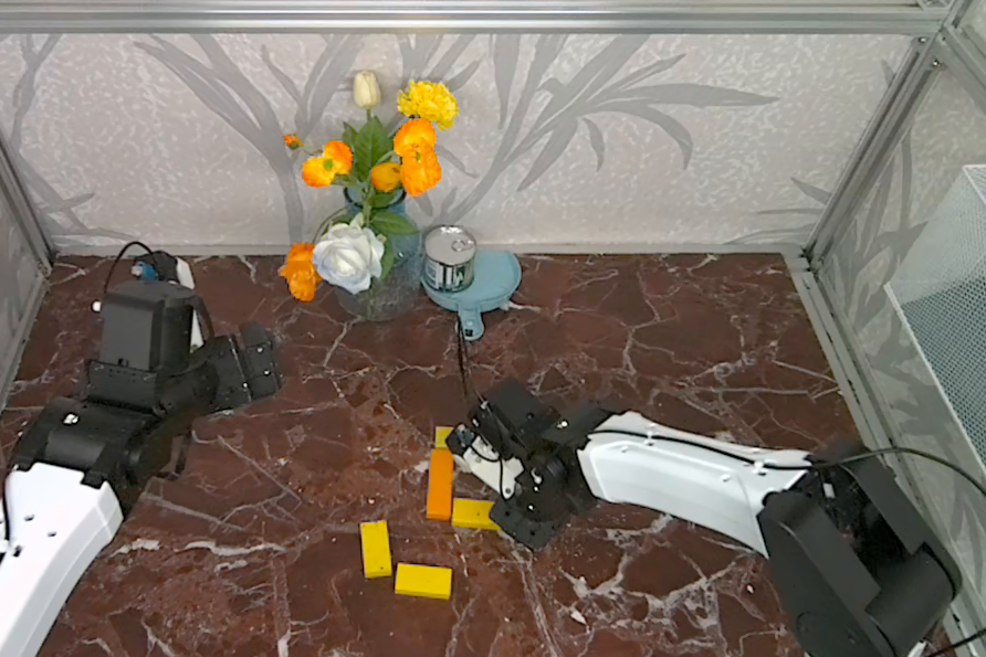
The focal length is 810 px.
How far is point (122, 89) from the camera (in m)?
1.060
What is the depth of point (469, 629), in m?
0.875
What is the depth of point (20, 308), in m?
1.218
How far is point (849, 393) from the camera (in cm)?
109.5
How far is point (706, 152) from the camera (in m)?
1.151
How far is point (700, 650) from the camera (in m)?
0.864
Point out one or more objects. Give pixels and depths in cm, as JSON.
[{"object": "short yellow wooden block", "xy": [412, 579], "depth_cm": 90.3}, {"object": "artificial flower bouquet", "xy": [394, 150], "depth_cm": 78.6}, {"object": "blue glass vase", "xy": [373, 211], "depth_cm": 101.6}, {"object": "silver metal can", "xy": [449, 246], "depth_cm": 116.3}, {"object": "small yellow wooden block", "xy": [375, 534], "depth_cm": 93.1}]
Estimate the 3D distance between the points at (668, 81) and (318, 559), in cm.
74.7
